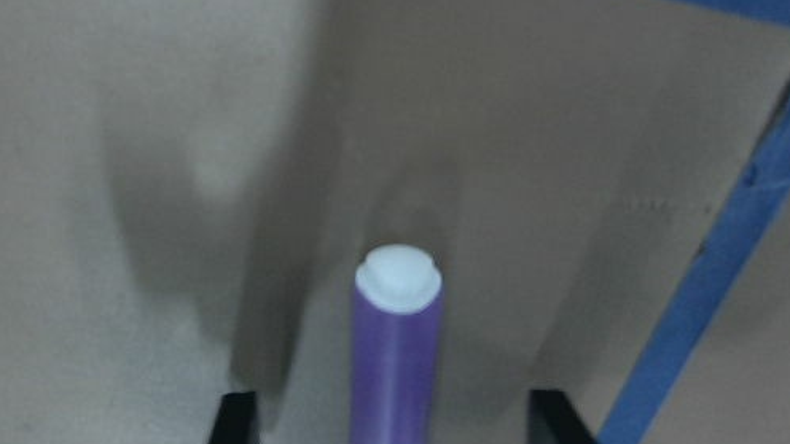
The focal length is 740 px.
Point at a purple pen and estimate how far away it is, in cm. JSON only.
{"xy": [398, 282], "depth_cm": 12.9}
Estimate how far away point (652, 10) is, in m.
0.116
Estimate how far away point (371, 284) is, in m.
0.129
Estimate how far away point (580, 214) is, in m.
0.133
